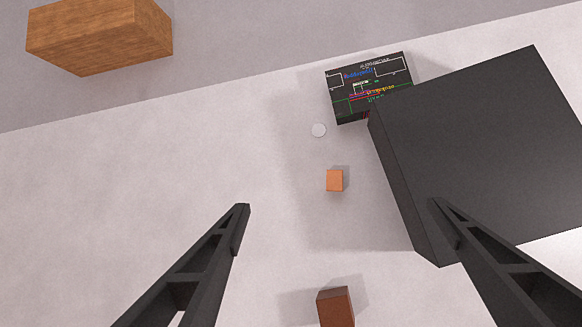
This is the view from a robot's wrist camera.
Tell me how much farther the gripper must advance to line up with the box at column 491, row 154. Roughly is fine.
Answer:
5 inches.
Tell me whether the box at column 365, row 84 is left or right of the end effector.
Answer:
Right.
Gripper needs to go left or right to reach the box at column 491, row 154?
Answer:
Right.
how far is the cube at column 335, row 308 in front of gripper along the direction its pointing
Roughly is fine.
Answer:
4 inches.
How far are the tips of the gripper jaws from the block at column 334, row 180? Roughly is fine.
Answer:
9 inches.
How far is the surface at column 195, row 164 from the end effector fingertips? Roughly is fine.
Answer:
13 inches.
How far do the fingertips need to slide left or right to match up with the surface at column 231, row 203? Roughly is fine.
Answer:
5 inches to the left.
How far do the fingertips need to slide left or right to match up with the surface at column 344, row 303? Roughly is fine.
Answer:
1 inch to the right.
